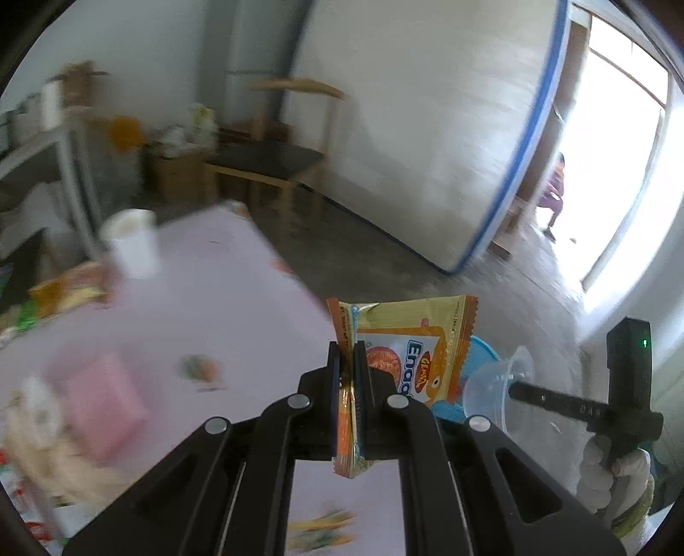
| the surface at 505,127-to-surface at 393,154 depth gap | 0.354m |
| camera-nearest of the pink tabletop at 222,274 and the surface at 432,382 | The surface at 432,382 |
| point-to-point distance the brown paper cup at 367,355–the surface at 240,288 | Not visible |
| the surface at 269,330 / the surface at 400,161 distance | 1.077m |
